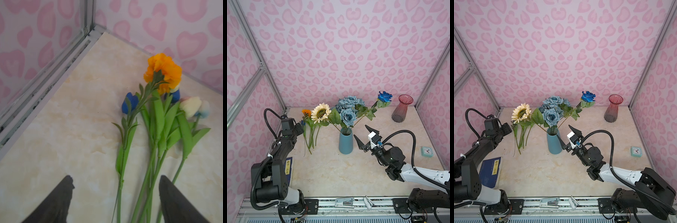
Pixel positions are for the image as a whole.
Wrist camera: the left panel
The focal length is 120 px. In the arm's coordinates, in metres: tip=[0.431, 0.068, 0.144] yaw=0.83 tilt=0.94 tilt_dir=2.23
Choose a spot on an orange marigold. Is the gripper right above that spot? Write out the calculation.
Orange marigold: pixel (163, 71)
Spot straight below the gripper: (96, 180)
Error right in the image ≈ 0.107 m
Error up in the image ≈ 0.168 m
Image right, in the arm's axes = (cos(yaw), sin(yaw)) = (cos(0.83), sin(0.83)) = (0.675, 0.738)
Image up, in the arm's axes = (-sin(yaw), cos(yaw)) = (-0.738, 0.675)
Move = error right × image right + error up × image up = 0.107 × (0.675, 0.738) + 0.168 × (-0.738, 0.675) = (-0.052, 0.192) m
New position = tip + move = (0.431, 0.068) + (-0.052, 0.192) = (0.379, 0.260) m
Length of the move = √((-0.052)² + 0.192²) = 0.199 m
Lined up (within 0.02 m)? 0.199 ≥ 0.02, so no
